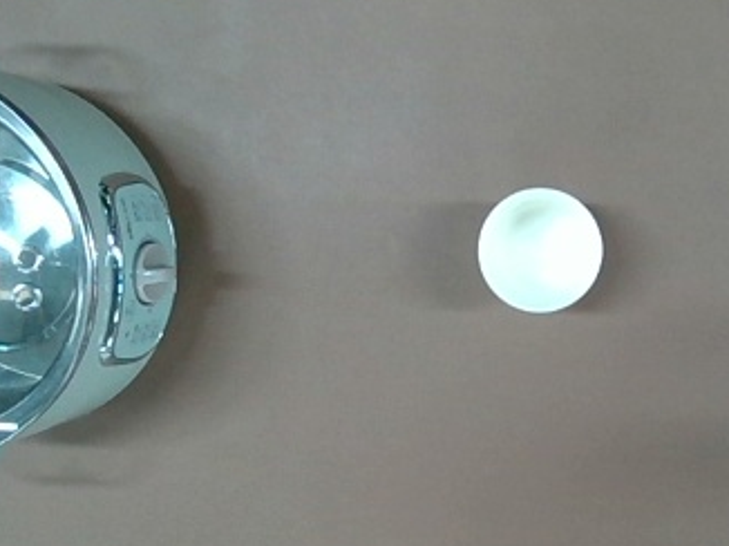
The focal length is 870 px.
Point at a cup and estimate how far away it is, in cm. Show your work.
Location: (542, 247)
Edge pixels: (479, 250), (602, 250)
Apparent size = 602 − 479 = 123 px
True size ≈ 7.7 cm
Depth = focal length × true size / apparent size = 870 × 7.7 / 123 = 54.5 cm
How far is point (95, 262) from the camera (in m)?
0.51
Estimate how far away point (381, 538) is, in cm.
65.9
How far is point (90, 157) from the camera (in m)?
0.53
